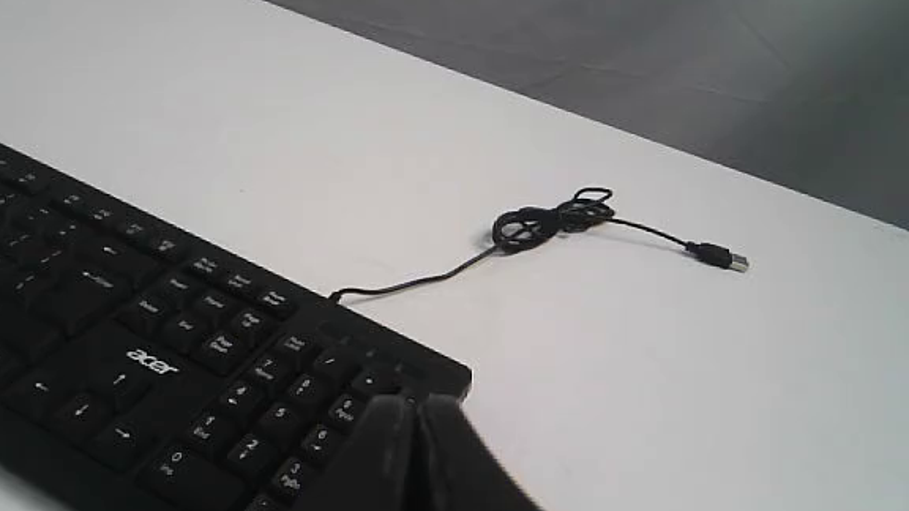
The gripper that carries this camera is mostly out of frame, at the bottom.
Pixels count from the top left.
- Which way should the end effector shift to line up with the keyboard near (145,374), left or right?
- left
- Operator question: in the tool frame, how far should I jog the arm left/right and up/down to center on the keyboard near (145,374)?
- 10.1 cm to the left, 6.9 cm down
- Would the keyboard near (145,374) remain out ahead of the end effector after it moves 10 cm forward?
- yes
